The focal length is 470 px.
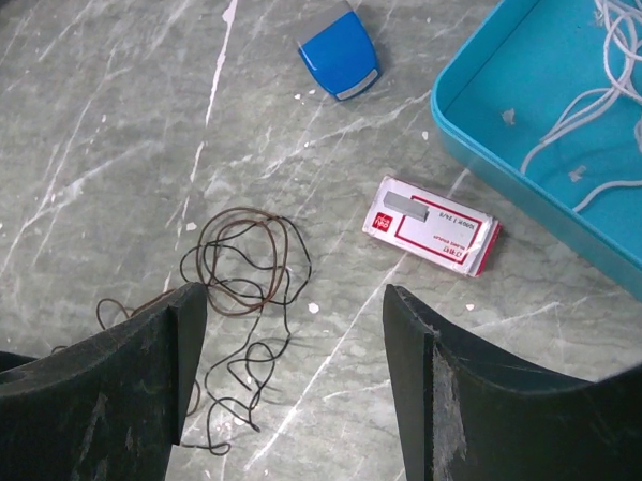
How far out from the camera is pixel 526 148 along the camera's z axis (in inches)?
10.58

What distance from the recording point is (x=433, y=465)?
0.294ft

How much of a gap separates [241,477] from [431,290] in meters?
0.181

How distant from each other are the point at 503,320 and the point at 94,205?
31.8cm

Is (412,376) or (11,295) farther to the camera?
(11,295)

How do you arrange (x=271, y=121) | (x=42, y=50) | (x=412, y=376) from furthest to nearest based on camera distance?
(x=42, y=50), (x=271, y=121), (x=412, y=376)

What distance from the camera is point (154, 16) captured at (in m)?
0.370

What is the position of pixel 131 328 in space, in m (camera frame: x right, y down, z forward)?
(-0.042, 0.019, 0.102)

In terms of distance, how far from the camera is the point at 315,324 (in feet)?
1.001

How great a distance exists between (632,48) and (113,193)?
0.358 metres

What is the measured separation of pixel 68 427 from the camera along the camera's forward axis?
0.065 m

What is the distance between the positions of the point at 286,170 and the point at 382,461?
196 millimetres

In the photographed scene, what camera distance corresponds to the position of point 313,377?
0.993 ft

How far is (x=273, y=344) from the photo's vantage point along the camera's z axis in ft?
1.030

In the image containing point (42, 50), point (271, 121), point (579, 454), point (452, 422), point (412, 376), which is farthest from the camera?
point (42, 50)

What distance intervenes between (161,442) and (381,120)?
9.62 inches

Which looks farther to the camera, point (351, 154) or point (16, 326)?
point (16, 326)

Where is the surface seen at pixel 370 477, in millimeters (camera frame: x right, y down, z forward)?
(30, 146, 286)

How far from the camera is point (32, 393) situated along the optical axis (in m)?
0.062

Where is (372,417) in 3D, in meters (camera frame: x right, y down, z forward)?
(0.032, 0.109, 0.288)

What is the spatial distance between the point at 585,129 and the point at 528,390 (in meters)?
0.244

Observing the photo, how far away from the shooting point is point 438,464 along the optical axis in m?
0.086

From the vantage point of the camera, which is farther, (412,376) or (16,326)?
(16,326)
